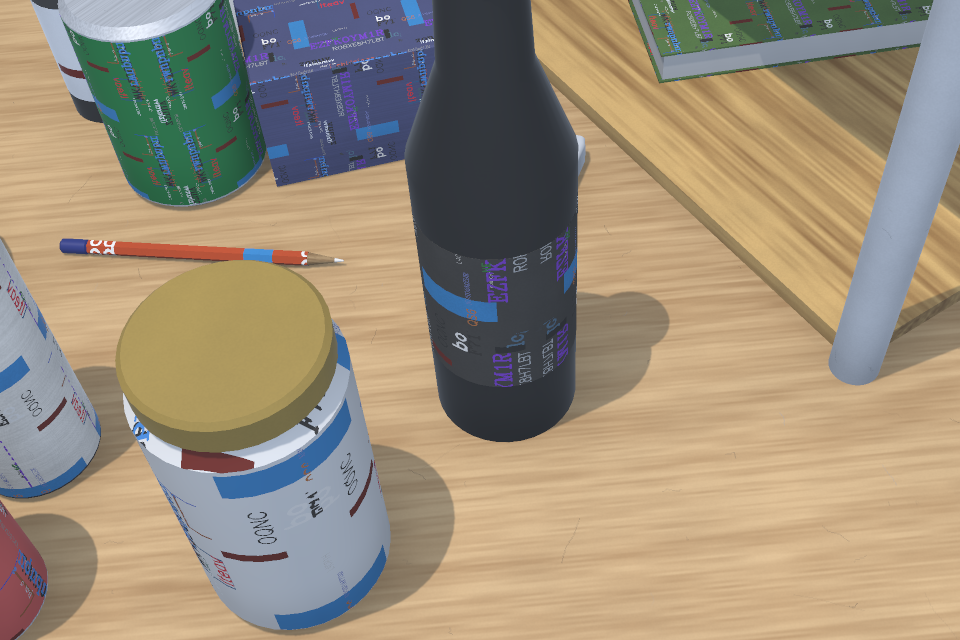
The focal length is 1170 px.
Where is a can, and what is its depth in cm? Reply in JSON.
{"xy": [170, 94], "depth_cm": 53.1}
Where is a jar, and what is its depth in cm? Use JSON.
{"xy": [258, 439], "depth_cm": 34.6}
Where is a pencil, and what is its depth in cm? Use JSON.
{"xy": [192, 252], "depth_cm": 56.2}
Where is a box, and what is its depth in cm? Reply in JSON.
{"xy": [335, 80], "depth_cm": 55.4}
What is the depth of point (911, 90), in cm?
38.7
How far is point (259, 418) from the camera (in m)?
0.340
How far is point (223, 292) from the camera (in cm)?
37.0
